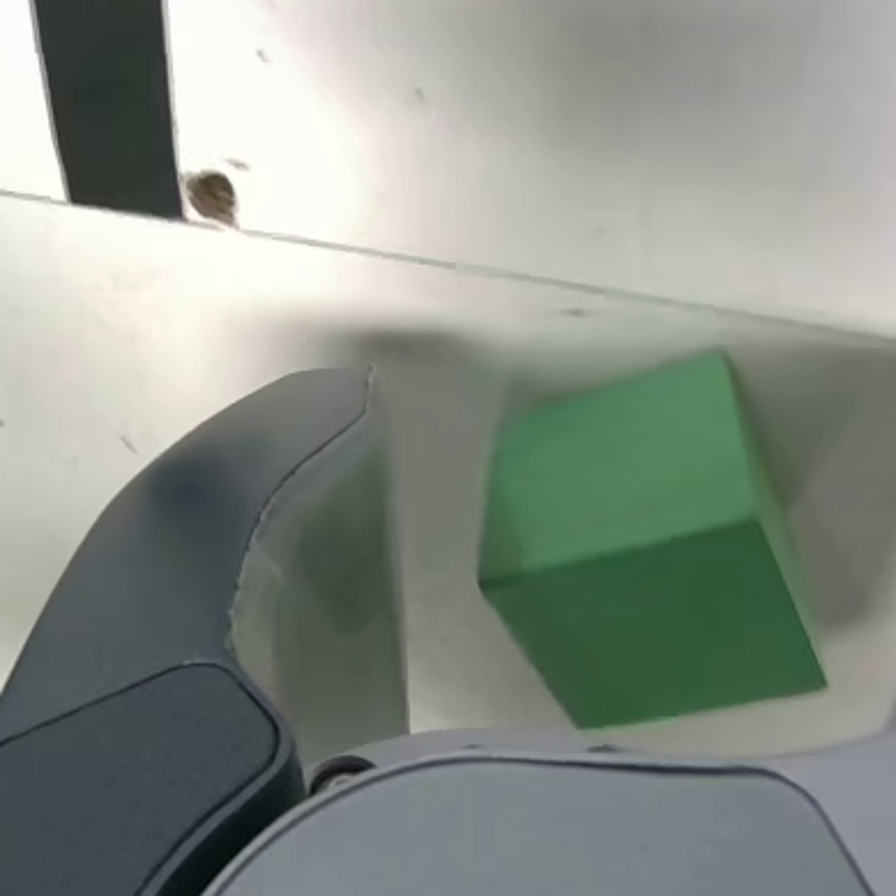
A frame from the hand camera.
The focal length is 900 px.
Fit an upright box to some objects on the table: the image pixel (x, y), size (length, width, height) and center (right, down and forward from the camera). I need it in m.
- green cube: [636, 547]; [0.041, 0.037, 0.041]; [0.032, 0.014, 0.148] m

